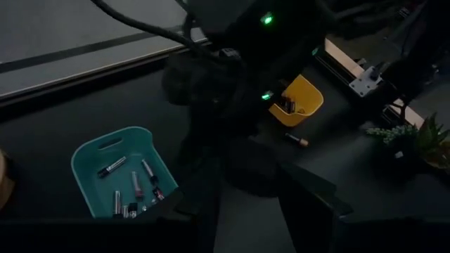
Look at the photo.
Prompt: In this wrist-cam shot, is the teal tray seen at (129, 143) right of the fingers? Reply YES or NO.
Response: NO.

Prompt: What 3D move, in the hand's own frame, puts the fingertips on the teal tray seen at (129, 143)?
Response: Left by 15.5 centimetres; down by 7.9 centimetres; forward by 21.2 centimetres.

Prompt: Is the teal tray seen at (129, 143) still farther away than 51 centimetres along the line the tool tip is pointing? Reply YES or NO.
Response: NO.

